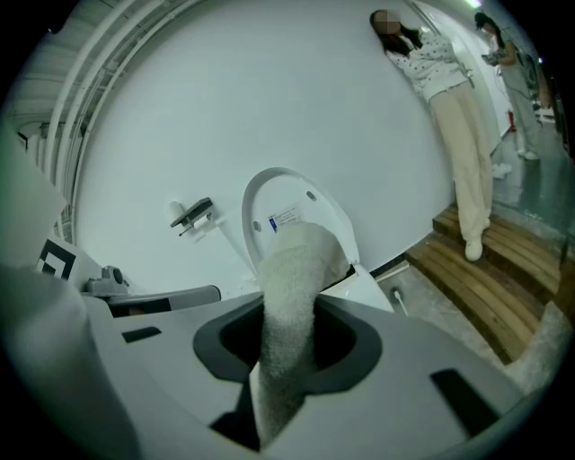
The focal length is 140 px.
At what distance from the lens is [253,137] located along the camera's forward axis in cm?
59.9

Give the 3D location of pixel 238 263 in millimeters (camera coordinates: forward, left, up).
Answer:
(783, 310, -215)

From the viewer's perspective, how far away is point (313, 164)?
2.138 ft

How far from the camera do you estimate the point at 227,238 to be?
2.448ft

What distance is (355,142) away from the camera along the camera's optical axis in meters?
0.612

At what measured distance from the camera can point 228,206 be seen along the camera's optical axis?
2.326 feet

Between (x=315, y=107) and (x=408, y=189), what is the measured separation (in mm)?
743

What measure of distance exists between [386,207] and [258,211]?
29.69 inches

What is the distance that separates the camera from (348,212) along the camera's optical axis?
0.737 m

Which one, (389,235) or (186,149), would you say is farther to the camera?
(389,235)

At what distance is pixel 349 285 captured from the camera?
497mm

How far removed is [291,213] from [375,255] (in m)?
0.698

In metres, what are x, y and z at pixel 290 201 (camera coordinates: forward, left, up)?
(0.552, -0.005, 0.110)

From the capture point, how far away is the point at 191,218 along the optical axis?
68.2 cm

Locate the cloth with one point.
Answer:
[296,270]

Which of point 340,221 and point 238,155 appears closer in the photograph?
point 340,221

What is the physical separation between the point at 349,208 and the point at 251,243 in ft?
1.837

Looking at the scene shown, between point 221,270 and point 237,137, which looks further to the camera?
point 221,270
